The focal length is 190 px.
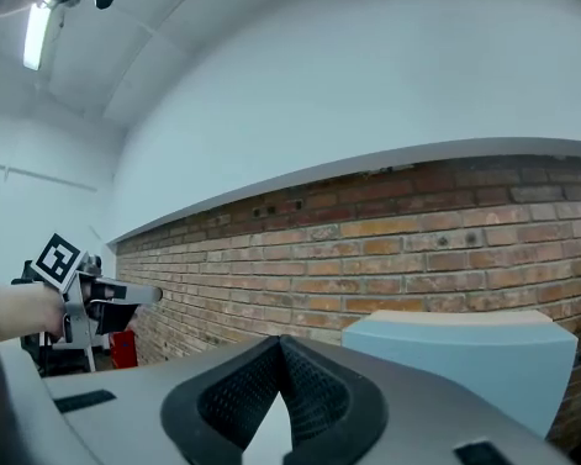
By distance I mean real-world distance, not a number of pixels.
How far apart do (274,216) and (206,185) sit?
0.324 meters

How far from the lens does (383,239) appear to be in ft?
1.731

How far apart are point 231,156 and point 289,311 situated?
2.077 ft

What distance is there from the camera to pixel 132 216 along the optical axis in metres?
1.214

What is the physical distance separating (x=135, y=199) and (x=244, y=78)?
122.7 centimetres

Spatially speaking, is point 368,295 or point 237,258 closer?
point 368,295

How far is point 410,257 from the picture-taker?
48.3 centimetres

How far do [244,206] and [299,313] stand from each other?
503 millimetres

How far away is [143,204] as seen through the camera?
110.8 centimetres

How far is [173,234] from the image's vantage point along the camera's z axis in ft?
3.564

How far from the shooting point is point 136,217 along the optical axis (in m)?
1.157

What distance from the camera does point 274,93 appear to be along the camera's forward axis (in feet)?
2.141

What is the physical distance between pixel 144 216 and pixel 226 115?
0.855 meters

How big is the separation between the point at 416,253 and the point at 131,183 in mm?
2093

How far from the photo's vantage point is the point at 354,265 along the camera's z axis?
1.819 ft

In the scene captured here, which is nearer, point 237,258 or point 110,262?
point 237,258

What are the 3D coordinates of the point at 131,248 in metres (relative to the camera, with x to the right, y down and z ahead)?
(-1.582, 0.134, 1.503)

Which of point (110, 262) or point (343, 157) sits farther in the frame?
point (110, 262)

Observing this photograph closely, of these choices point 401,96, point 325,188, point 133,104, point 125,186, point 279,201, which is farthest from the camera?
point 133,104

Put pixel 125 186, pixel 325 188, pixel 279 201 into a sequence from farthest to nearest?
pixel 125 186
pixel 279 201
pixel 325 188

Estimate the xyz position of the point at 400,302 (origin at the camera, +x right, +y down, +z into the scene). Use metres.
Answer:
(0.317, 0.196, 0.471)

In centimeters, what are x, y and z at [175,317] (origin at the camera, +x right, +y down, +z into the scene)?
(-70.4, 51.5, 95.8)

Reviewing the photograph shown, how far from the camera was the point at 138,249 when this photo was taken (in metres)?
1.385
